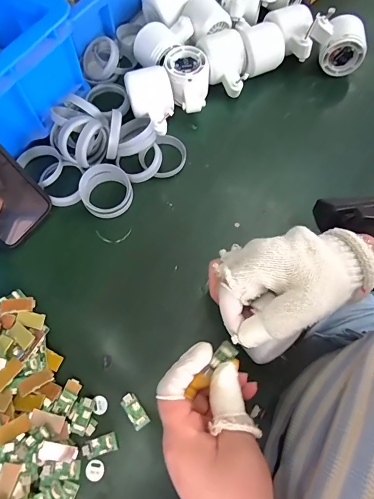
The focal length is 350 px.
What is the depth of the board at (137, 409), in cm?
33.4
